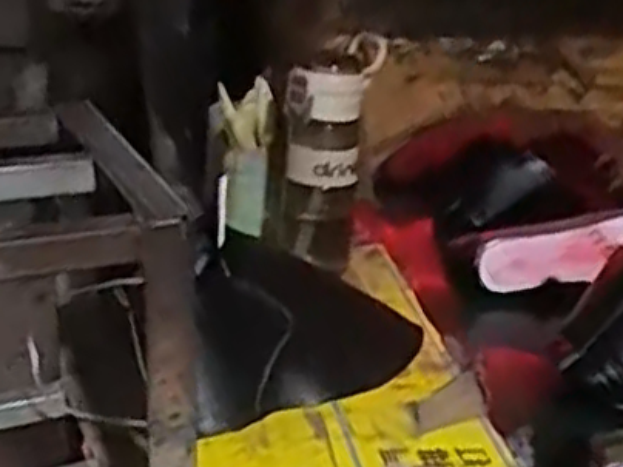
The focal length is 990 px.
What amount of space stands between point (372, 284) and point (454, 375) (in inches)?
6.98

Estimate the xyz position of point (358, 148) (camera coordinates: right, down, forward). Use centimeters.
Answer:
(4.7, -8.5, 99.1)

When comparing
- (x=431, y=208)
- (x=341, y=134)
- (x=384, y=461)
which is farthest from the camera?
(x=431, y=208)

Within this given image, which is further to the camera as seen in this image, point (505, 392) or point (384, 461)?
point (505, 392)

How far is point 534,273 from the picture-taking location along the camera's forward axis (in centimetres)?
103.2

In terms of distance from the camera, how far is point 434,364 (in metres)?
0.83

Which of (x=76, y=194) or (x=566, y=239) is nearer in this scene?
(x=76, y=194)

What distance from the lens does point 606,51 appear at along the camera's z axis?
3.257ft

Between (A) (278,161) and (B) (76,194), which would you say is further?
(A) (278,161)

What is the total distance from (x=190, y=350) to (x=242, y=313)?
0.21m

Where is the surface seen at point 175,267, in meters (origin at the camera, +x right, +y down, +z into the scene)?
(-0.068, 0.017, 0.489)

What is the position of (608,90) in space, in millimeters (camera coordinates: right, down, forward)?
(309, -149, 1023)

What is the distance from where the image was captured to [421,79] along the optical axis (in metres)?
1.02

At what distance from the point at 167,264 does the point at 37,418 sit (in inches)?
11.38

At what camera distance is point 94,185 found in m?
0.59

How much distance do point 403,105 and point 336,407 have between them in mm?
370

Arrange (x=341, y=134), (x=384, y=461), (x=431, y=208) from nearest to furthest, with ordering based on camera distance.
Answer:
(x=384, y=461)
(x=341, y=134)
(x=431, y=208)

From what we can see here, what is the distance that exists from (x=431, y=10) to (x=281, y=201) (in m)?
0.24

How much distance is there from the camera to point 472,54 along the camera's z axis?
1.01 m

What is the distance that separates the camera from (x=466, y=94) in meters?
1.03

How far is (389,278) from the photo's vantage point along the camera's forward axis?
0.98 m

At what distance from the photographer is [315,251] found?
3.243ft

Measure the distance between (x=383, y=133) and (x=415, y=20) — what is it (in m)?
0.12
